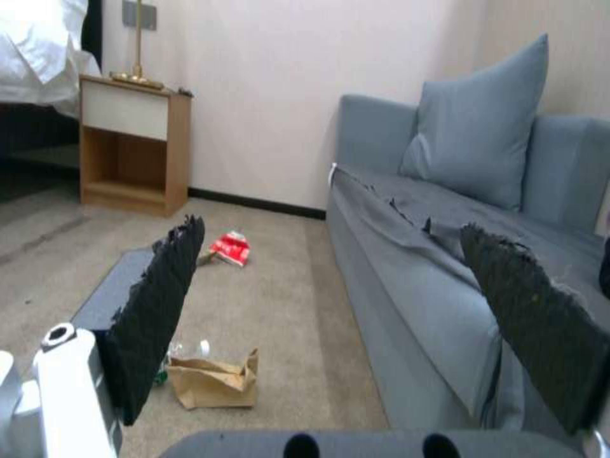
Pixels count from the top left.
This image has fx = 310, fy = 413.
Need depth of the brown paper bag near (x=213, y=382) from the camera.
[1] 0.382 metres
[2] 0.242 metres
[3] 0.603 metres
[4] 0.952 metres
[3] 0.603 metres
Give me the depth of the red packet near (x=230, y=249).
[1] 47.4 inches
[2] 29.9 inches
[1] 47.4 inches
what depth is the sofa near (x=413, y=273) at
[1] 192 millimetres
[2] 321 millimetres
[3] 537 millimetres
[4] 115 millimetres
[3] 537 millimetres
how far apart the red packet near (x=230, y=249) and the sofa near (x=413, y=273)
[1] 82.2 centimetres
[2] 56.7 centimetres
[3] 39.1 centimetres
[1] 82.2 centimetres
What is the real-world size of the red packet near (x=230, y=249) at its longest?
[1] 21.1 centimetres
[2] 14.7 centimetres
[2] 14.7 centimetres
